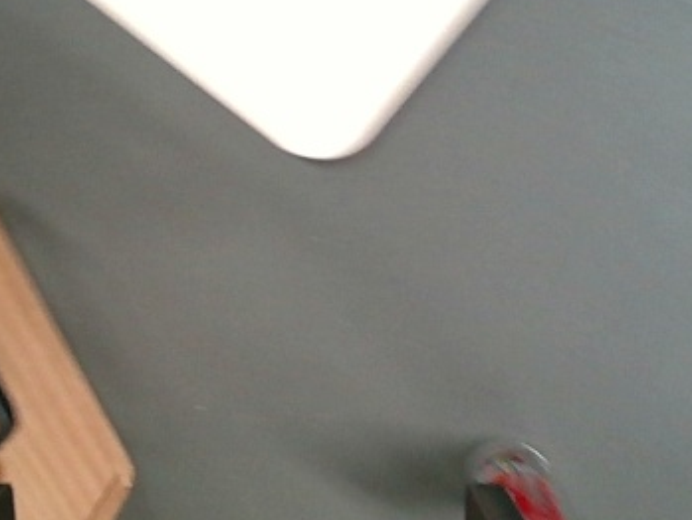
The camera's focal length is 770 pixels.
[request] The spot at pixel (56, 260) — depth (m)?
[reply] 0.479 metres.
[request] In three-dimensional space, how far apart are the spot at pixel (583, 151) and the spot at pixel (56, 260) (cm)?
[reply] 32.9 centimetres.
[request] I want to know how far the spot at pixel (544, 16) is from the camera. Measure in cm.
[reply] 42.1 centimetres.
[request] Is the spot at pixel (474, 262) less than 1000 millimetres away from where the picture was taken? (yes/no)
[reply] Yes.
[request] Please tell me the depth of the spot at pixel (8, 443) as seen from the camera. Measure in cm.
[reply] 40.1 centimetres.
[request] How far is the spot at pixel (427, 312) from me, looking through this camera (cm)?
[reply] 47.7 centimetres.
